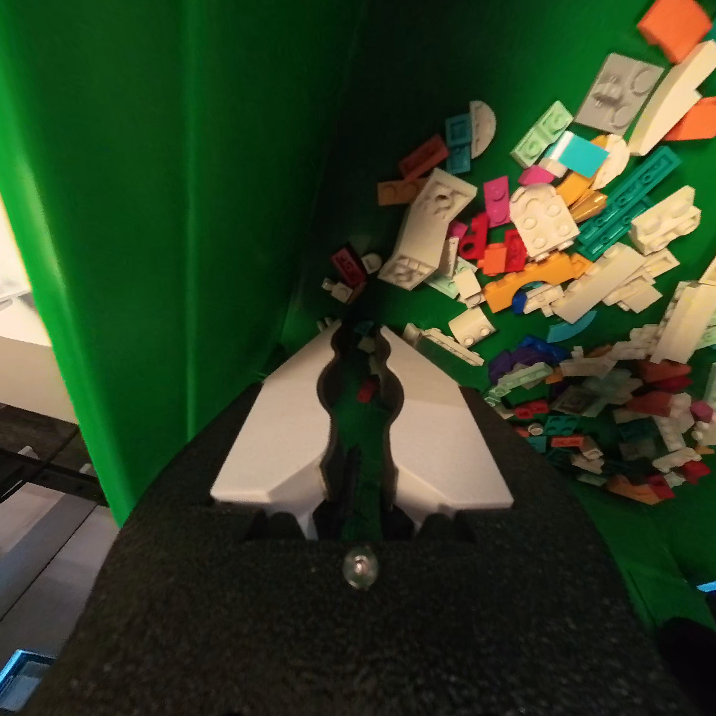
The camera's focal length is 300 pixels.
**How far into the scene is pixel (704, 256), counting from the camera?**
11.4 cm or so.

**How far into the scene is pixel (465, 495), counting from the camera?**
6.5 cm or so.

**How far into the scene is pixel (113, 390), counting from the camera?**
5.8 cm or so.

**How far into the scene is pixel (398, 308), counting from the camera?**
14.4 cm or so.

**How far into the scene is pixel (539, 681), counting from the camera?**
3.9 cm or so.

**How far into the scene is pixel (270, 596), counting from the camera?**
4.6 cm or so.

